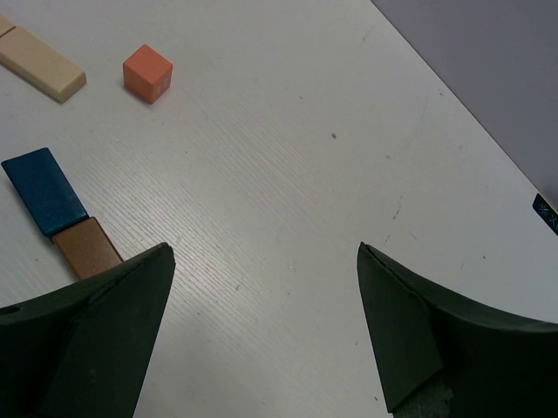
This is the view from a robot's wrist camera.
**A crop window starts centred on the image; to move it farther from the red-orange block at <148, 71>, should it slide left or right?**
right

**Rotate this image 180 degrees: would the red-orange block at <148, 71> then appear higher than the blue block at <36, 174>?**
no

**Someone behind the camera has a finger on the red-orange block at <148, 71>. Should I tell them to slide it left or right to reach the pale tan block at <23, 54>?**
left

**When handing tools across in bottom-to-top image order, which of the blue block at <36, 174> or the pale tan block at <23, 54> passes over first?**
the blue block

